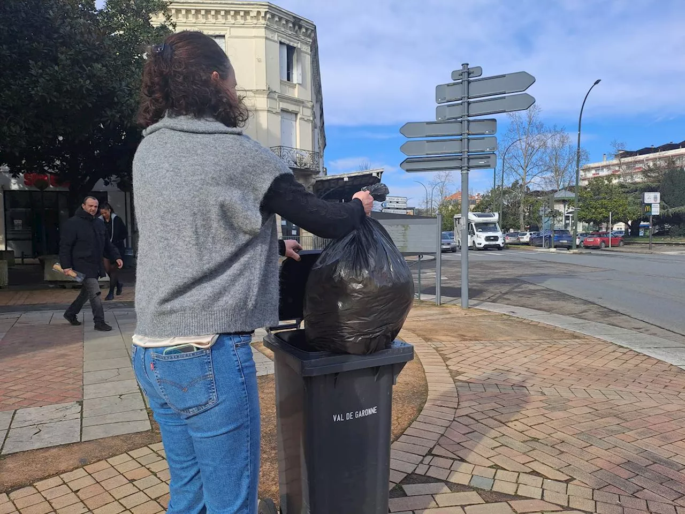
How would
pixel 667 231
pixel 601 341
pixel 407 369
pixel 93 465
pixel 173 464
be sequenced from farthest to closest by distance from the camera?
pixel 667 231 → pixel 601 341 → pixel 407 369 → pixel 93 465 → pixel 173 464

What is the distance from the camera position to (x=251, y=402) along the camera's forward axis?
1560 millimetres

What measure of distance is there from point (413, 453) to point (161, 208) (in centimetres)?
242

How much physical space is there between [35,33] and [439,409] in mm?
10880

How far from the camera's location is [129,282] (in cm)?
1320

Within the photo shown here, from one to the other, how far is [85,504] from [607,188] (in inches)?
2198

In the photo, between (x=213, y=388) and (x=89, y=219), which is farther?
(x=89, y=219)

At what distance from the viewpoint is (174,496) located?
177 centimetres

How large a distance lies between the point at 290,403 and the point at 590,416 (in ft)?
9.10

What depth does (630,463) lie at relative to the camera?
10.2ft

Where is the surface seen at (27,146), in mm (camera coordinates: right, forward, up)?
(-6581, 10789, 2305)

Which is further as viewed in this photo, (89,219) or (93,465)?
(89,219)

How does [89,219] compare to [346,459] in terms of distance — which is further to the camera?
[89,219]

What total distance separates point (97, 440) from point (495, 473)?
8.31ft

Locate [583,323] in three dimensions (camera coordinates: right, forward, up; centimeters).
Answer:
(348, 749, -96)

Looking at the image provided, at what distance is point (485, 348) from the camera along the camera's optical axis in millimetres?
5902

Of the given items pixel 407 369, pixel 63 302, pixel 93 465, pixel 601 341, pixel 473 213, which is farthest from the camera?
pixel 473 213

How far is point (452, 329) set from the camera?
693cm

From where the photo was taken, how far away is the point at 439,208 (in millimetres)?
62188

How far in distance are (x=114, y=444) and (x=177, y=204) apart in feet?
8.36

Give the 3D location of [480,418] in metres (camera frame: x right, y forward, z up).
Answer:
(1.01, 3.79, -1.18)

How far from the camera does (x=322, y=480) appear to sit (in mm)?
1988

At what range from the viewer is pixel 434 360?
5309 mm
